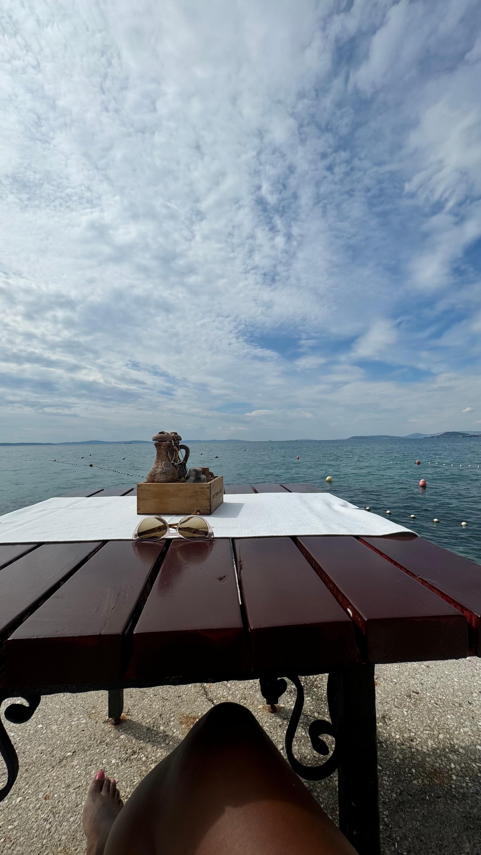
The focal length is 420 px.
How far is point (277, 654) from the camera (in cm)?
45.7
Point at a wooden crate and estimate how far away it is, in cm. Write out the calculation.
Location: (180, 498)
Edges: (137, 500), (223, 494)
Span in the image = √((223 - 137)² + (500 - 494)²) = 86 px
Actual span ≈ 18.9 cm
Depth = focal length · actual span / span in the image = 420 · 18.9 / 86 = 92.3 cm
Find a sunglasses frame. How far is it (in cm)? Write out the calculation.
Location: (172, 527)
Edges: (133, 532), (210, 527)
Span in the image = √((210 - 133)² + (532 - 527)²) = 77 px
Actual span ≈ 13.9 cm
Depth = focal length · actual span / span in the image = 420 · 13.9 / 77 = 75.8 cm
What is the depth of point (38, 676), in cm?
44.9
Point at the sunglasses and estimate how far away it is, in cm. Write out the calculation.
Location: (178, 528)
Edges: (135, 529), (210, 528)
Span in the image = √((210 - 135)² + (529 - 528)²) = 75 px
Actual span ≈ 13.4 cm
Depth = focal length · actual span / span in the image = 420 · 13.4 / 75 = 75.0 cm
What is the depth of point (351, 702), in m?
0.543
